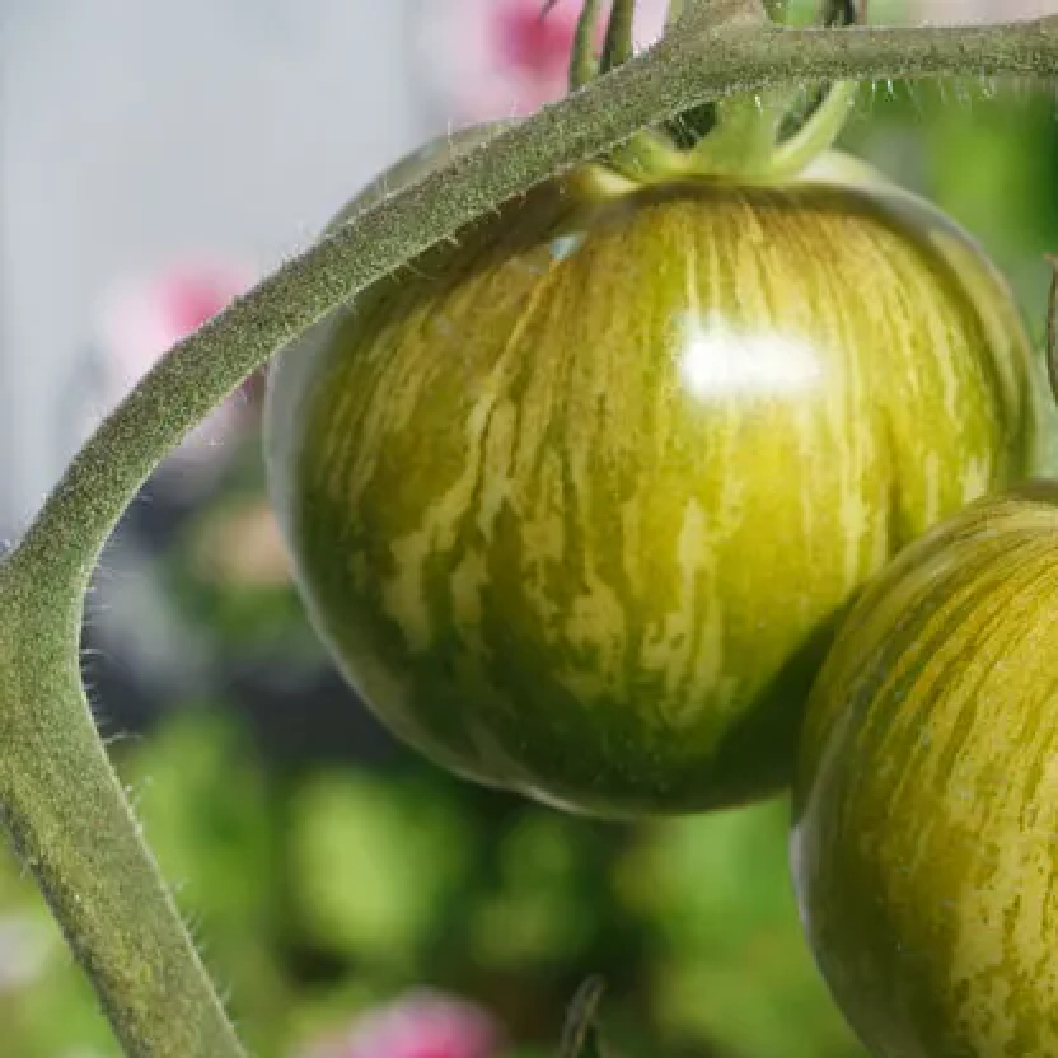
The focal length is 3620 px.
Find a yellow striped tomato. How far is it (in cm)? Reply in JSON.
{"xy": [634, 469], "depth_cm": 26.2}
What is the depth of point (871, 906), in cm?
25.1
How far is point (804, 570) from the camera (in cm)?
26.8
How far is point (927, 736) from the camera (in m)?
0.247
